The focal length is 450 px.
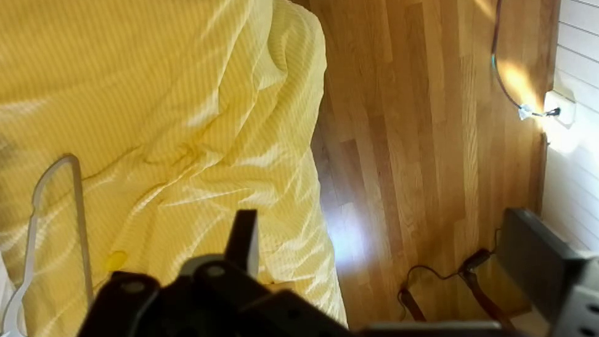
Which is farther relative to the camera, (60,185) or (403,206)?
(403,206)

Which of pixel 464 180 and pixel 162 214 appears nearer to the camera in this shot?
pixel 162 214

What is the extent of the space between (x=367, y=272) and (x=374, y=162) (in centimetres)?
50.3

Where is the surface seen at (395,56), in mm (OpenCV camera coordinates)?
(283, -327, 1328)

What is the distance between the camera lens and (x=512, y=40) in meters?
1.386

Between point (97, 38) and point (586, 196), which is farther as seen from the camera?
point (586, 196)

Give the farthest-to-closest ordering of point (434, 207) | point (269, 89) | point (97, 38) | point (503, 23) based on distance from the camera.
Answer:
point (434, 207) > point (503, 23) > point (269, 89) > point (97, 38)

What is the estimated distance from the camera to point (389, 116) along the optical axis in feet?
4.686

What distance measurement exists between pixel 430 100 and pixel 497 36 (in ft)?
0.879

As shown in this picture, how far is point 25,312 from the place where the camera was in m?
0.679

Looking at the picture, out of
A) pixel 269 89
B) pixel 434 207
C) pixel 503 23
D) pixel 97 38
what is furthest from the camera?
pixel 434 207

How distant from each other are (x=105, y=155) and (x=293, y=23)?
344 millimetres

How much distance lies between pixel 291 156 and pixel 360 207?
2.940 feet

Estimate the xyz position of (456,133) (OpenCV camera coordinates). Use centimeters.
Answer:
(53.1, -11.6, 153.0)

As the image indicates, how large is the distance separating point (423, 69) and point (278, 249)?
0.819 metres

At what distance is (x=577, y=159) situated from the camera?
1472mm

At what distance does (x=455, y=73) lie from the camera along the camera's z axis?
4.614 feet

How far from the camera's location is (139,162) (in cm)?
64.5

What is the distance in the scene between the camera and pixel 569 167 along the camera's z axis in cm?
152.5

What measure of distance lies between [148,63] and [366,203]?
44.21 inches

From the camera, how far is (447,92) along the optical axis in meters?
1.434

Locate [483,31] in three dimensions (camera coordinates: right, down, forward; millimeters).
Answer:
(548, -410, 1351)

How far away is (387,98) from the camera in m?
1.395
